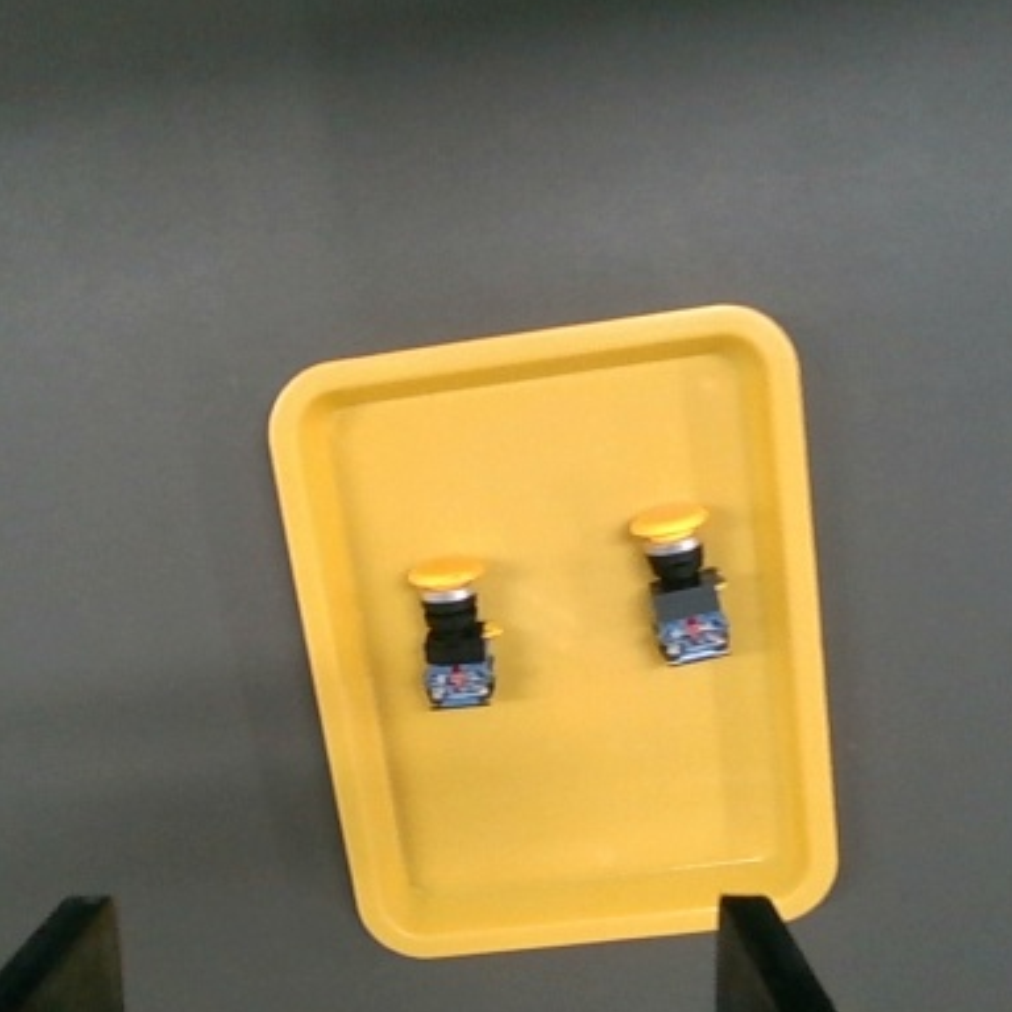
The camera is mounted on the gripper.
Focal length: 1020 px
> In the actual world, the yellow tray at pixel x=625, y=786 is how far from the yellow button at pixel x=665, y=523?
161 millimetres
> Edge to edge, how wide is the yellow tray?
264 millimetres
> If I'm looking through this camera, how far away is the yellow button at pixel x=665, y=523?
516 millimetres
